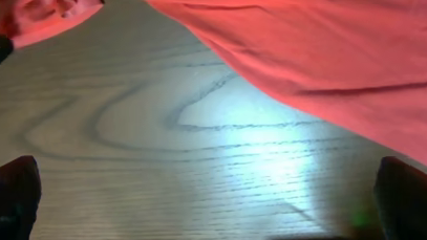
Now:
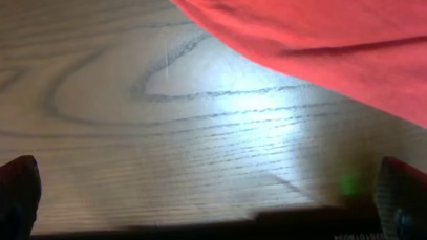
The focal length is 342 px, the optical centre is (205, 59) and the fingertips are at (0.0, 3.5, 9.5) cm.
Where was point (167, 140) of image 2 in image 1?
[194, 167]
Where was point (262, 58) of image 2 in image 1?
[282, 96]
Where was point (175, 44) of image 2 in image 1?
[207, 81]
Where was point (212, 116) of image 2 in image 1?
[236, 146]
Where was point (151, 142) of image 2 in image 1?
[180, 167]
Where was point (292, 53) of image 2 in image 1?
[307, 93]
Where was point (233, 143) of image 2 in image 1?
[253, 172]
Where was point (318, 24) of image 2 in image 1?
[330, 69]
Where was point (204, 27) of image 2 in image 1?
[232, 68]
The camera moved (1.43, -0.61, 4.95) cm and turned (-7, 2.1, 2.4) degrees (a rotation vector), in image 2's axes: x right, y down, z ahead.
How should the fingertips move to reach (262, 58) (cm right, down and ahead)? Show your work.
In image 1: (282, 96)
Lens distortion: small
Corrected for the turn = (282, 96) rotated by (7, -2.1, -2.4) degrees = (269, 51)
Parallax in x = 269 - 262 = 7 px, too small to triangulate
Depth: about 26.6 cm
Right of the camera = (x - centre x) * depth / focal length = (262 - 205) * 26.6 / 342 = 4.4 cm
Down from the camera = (y - centre y) * depth / focal length = (58 - 59) * 26.6 / 342 = -0.1 cm
From the fingertips = (right, down, depth) - fingertips = (4.4, -0.1, 26.6) - (0.0, 3.5, 9.5) = (4.4, -3.6, 17.1) cm
Between the fingers? no
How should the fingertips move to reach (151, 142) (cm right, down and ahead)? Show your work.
In image 1: (180, 167)
Lens distortion: small
Corrected for the turn = (180, 167) rotated by (7, -2.1, -2.4) degrees = (172, 124)
Parallax in x = 172 - 151 = 21 px
Pixels from centre = 172 - 205 = -33 px
Depth = (focal length * move right - pixels from centre * move ahead) / parallax = (342 * 1.43 - (-33) * 4.95) / 21 = (489.06 - (-163.35)) / 21 = 652.41 / 21 = 31.1 cm
Right of the camera = (x - centre x) * depth / focal length = (151 - 205) * 31.1 / 342 = -4.9 cm
Down from the camera = (y - centre y) * depth / focal length = (142 - 59) * 31.1 / 342 = 7.5 cm
From the fingertips = (right, down, depth) - fingertips = (-4.9, 7.5, 31.1) - (0.0, 3.5, 9.5) = (-4.9, 4.0, 21.6) cm
Between the fingers? no
